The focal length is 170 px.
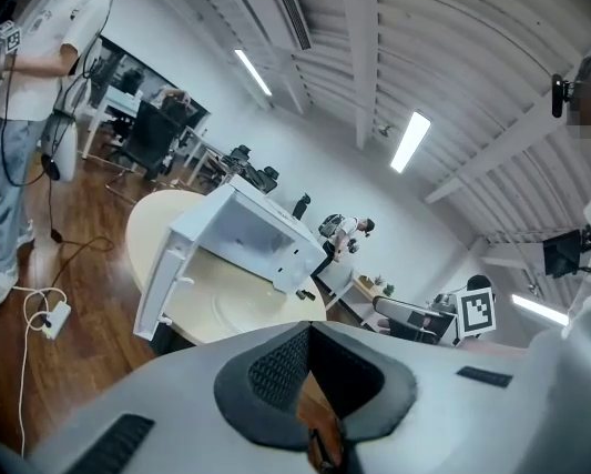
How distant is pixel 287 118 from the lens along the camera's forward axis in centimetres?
363.4

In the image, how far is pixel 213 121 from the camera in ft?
12.547

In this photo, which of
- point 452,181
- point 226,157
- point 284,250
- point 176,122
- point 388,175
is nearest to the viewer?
point 284,250

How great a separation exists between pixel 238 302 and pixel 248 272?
17.7 centimetres

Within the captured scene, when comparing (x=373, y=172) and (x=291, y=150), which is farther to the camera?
(x=291, y=150)

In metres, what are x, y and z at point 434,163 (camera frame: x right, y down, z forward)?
(2.221, -1.213, 2.091)

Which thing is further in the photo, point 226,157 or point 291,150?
point 291,150

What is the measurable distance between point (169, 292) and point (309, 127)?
13.733 ft

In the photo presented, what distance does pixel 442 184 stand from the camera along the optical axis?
205.7cm

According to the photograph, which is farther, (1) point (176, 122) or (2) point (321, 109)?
(2) point (321, 109)

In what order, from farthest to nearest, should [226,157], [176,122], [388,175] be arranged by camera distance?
[388,175] → [226,157] → [176,122]

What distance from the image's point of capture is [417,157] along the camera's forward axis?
2312 millimetres

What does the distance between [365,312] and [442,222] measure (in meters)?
2.383

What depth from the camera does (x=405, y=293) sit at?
280.8 cm

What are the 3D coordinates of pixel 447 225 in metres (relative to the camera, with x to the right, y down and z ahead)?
(2.923, -0.232, 2.522)

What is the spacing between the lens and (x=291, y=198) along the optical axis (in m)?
3.575

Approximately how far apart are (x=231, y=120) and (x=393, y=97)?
13.613 ft

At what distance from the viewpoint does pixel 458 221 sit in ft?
7.977

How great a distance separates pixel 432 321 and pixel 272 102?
5205mm

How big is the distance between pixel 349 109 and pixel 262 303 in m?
3.530

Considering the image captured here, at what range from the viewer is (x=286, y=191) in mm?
3611

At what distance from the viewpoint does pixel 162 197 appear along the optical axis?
0.616 m

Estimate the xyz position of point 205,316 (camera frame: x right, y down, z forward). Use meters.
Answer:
(-0.226, 0.197, 0.371)
